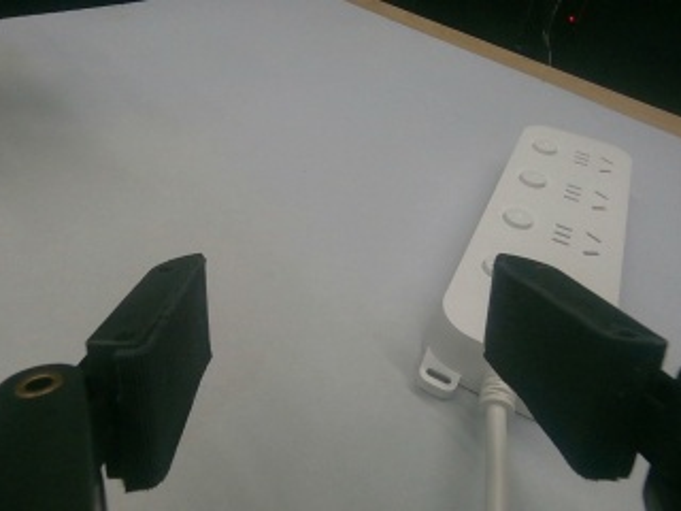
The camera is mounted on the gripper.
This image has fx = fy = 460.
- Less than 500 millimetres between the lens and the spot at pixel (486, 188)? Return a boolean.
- True
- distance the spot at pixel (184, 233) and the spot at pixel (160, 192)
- 42 millimetres
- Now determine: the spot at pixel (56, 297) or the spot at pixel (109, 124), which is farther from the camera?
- The spot at pixel (109, 124)
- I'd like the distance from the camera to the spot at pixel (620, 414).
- 72 millimetres
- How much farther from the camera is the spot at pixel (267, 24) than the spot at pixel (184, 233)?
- 258 millimetres
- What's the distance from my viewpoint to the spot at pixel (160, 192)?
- 274 millimetres
